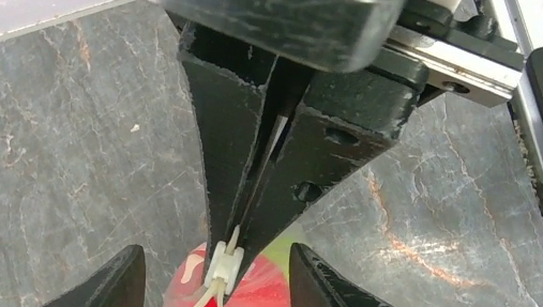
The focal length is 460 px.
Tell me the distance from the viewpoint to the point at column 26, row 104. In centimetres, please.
The point at column 26, row 104 sits about 48.5 centimetres away.
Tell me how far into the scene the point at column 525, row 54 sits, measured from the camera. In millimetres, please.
Estimated at 425 millimetres.
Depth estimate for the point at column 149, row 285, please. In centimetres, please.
Depth: 40.1 centimetres.
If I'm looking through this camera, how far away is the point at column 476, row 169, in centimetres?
39.1 centimetres, roughly.
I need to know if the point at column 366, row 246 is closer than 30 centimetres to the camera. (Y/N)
N
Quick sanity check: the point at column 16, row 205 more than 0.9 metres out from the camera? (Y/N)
N
